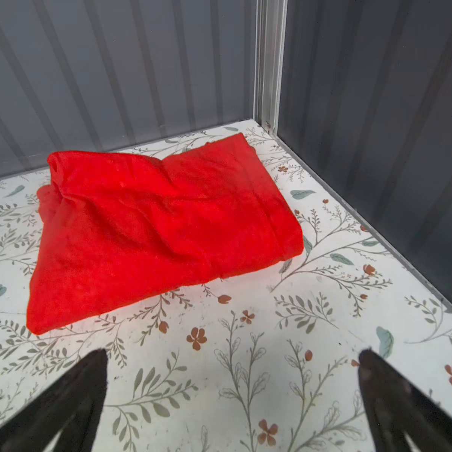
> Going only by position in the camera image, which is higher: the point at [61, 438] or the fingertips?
The fingertips
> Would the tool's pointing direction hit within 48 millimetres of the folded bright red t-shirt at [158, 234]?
No
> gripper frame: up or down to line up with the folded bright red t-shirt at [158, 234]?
Down
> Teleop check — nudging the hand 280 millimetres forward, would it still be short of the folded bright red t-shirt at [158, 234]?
No
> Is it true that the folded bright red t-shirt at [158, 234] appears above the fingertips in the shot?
Yes
